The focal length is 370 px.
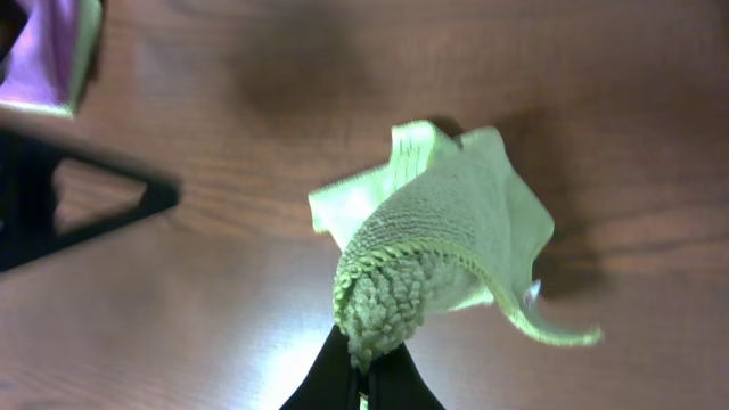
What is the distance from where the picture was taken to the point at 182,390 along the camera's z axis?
0.335 meters

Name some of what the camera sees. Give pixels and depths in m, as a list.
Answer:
- cloth (439,232): 0.091 m

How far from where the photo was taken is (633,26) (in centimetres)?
26.6

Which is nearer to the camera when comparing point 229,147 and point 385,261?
point 385,261

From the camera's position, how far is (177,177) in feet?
1.186

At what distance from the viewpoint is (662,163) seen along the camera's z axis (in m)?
0.252

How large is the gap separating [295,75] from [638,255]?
0.306 m

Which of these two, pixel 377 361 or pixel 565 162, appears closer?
pixel 377 361

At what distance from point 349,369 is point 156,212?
140 mm

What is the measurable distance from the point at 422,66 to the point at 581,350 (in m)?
0.244

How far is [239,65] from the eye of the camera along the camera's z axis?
356 millimetres

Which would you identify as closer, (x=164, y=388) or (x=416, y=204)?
(x=416, y=204)

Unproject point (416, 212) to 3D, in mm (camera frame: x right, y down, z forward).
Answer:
(14, 2, 96)

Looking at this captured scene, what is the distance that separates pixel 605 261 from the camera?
0.256 meters

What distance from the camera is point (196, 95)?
1.201 ft

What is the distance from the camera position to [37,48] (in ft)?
1.175

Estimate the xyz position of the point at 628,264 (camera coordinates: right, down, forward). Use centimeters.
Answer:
(18.4, 4.2, 25.2)

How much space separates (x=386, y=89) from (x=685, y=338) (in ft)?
0.903
